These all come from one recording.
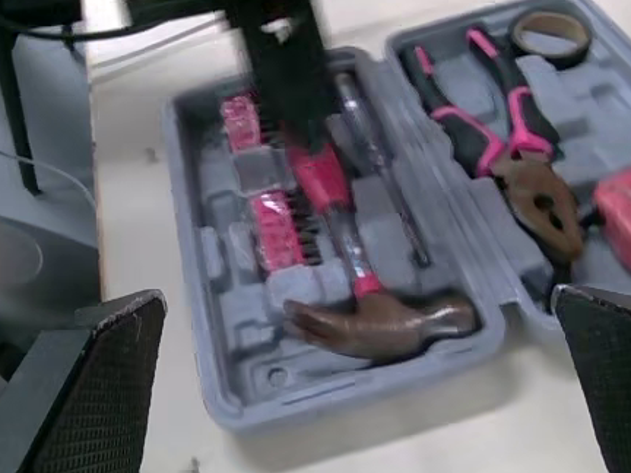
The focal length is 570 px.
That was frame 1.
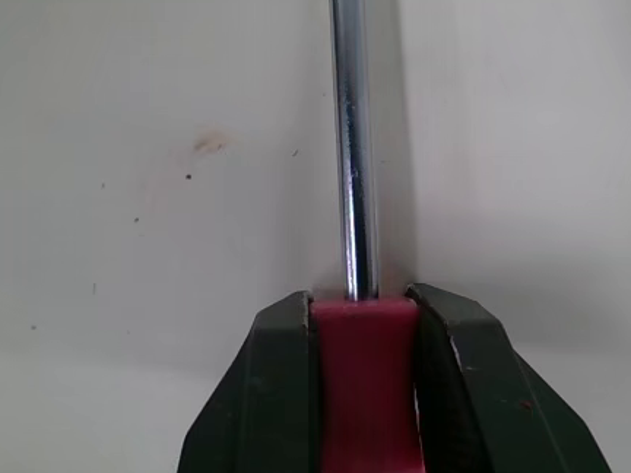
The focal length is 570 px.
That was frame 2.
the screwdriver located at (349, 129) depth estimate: 10.0cm
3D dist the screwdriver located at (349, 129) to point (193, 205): 3.2cm
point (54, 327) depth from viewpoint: 11.3cm
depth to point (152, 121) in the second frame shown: 10.8cm
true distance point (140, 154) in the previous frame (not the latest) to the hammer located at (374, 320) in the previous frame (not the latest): 18.4cm
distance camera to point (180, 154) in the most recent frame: 10.7cm
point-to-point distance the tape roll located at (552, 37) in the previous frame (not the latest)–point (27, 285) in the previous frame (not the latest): 36.5cm
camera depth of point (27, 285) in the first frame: 38.0cm
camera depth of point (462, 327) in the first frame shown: 22.3cm
